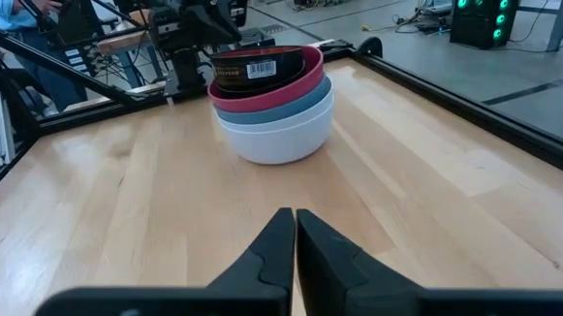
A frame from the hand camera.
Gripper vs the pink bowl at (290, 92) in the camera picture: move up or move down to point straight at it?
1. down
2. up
2. up
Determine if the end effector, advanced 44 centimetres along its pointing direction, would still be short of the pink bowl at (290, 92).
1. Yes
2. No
2. No
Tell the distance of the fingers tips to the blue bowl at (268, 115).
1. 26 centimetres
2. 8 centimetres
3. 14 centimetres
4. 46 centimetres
1. 26 centimetres
